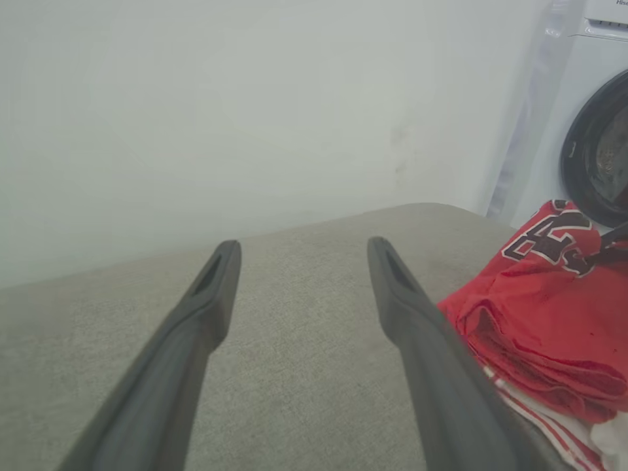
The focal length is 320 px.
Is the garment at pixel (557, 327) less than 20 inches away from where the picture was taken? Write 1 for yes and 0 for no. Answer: 1
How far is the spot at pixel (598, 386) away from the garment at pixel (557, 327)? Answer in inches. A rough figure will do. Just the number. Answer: 2
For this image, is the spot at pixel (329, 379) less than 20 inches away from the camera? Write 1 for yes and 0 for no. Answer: 1
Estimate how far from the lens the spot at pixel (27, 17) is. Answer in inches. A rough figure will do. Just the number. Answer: 15
